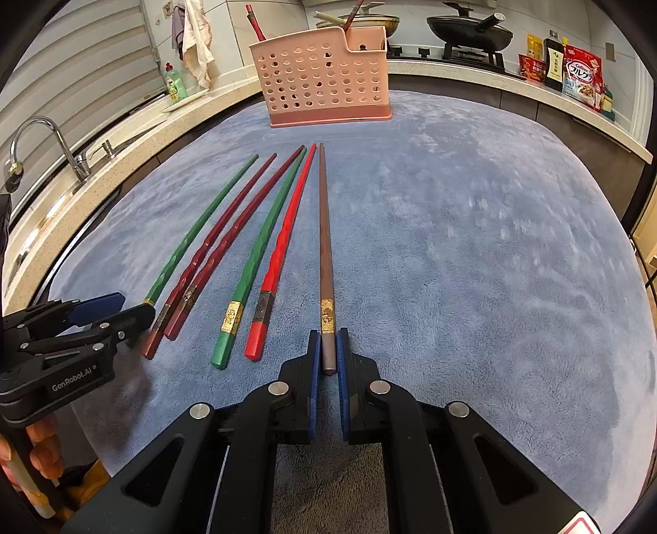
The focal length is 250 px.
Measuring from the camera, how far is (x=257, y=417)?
0.200ft

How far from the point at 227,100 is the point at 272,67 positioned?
33.4cm

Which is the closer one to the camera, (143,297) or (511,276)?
(511,276)

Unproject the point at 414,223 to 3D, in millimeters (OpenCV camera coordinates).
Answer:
(58, -36, 166)

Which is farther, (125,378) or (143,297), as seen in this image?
(143,297)

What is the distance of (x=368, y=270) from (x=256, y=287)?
0.07m

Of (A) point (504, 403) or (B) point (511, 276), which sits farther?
(B) point (511, 276)

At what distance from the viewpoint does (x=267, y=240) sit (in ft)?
0.57

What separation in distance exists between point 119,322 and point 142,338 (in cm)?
2.9

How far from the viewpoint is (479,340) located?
4.34 inches

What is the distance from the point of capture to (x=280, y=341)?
0.13 metres

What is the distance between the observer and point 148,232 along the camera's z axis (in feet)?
0.71

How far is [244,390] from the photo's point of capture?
113mm

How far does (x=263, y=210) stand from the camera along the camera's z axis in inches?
7.84

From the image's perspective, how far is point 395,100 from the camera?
370 millimetres

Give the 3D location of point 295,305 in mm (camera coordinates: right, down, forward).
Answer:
(-19, 16, 140)

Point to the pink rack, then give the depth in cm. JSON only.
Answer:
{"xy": [325, 78], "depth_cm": 26.2}

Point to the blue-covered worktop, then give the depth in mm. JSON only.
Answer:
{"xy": [472, 247], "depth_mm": 146}
